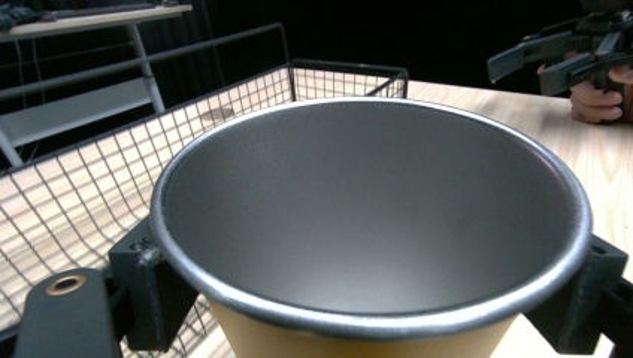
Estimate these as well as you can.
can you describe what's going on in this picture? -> a gripper is holding a round container with a grey inside, a shiny silver rim and a yellowish outside, right up close to the camera. behind it there's a black wire basket on a light wood table. a hand with another black gripper-like device shows at the upper right, against a dark background.
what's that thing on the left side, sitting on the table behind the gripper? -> it's a black wire basket.
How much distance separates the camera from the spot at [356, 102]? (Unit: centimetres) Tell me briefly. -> It's about 11.5 centimeters away.
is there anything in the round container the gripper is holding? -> no, it looks empty inside.
